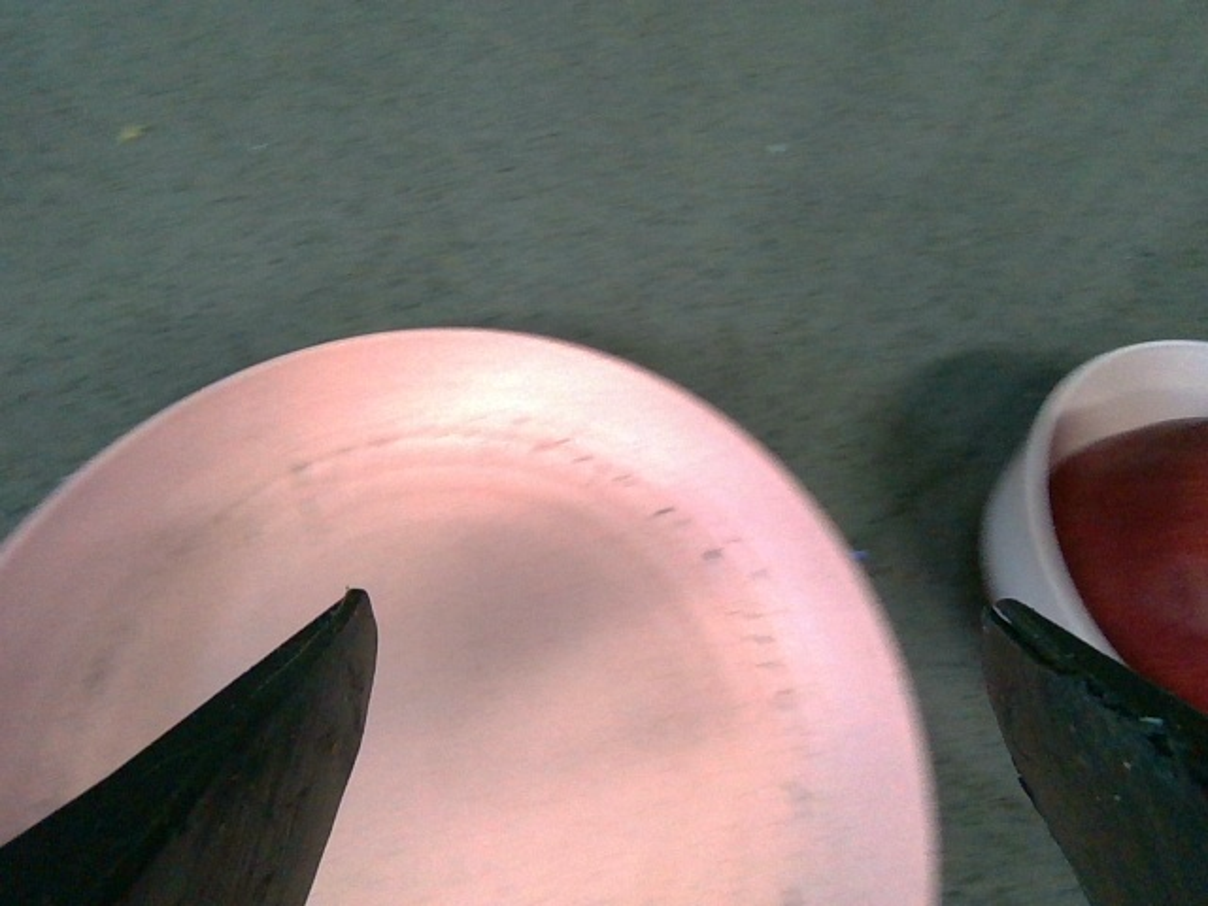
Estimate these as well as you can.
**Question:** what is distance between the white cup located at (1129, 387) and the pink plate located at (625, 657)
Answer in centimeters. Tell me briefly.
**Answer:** roughly 16.9 cm

